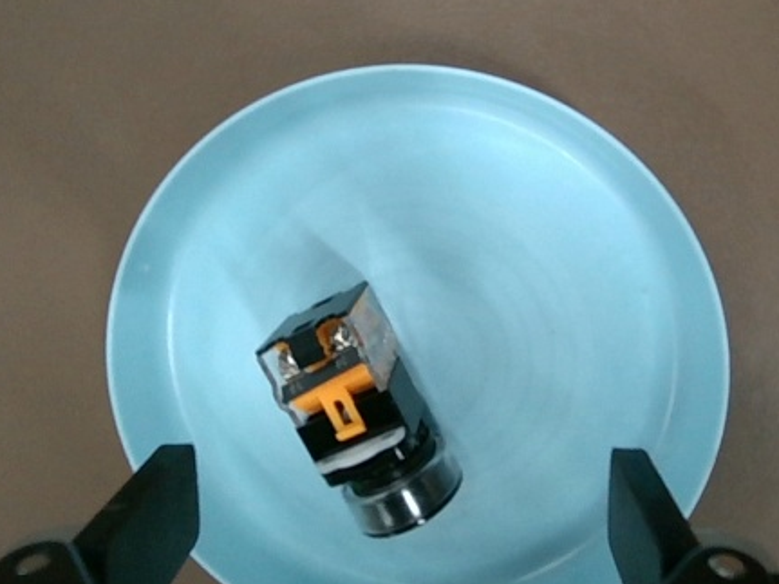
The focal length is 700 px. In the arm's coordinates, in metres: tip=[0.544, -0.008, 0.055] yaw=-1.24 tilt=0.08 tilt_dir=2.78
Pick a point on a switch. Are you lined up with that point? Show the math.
Switch: pixel (353, 404)
Going straight down, the gripper lands at: (416, 425)
Offset right in the picture ≈ -0.018 m
Offset up in the picture ≈ 0.007 m
Picture right, in the arm's axes = (cos(yaw), sin(yaw)) = (cos(-1.24), sin(-1.24)) = (0.325, -0.946)
Picture up, in the arm's axes = (-sin(yaw), cos(yaw)) = (0.946, 0.325)
Move = offset right × picture right + offset up × picture up = -0.018 × (0.325, -0.946) + 0.007 × (0.946, 0.325) = (0.001, 0.019) m
New position = tip + move = (0.544, -0.008) + (0.001, 0.019) = (0.545, 0.011) m
Length of the move = √(0.001² + 0.019²) = 0.019 m
Lined up (within 0.02 m)? 0.019 < 0.02, so yes
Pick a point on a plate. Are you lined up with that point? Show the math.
Plate: pixel (586, 270)
Going straight down, the gripper lands at: (416, 425)
Offset right in the picture ≈ 0.050 m
Offset up in the picture ≈ 0.039 m
Picture right, in the arm's axes = (cos(yaw), sin(yaw)) = (cos(-1.24), sin(-1.24)) = (0.325, -0.946)
Picture up, in the arm's axes = (-sin(yaw), cos(yaw)) = (0.946, 0.325)
Move = offset right × picture right + offset up × picture up = 0.050 × (0.325, -0.946) + 0.039 × (0.946, 0.325) = (0.053, -0.035) m
New position = tip + move = (0.544, -0.008) + (0.053, -0.035) = (0.597, -0.043) m
Length of the move = √(0.053² + (-0.035)²) = 0.064 m
Lined up (within 0.02 m)? 0.064 ≥ 0.02, so no
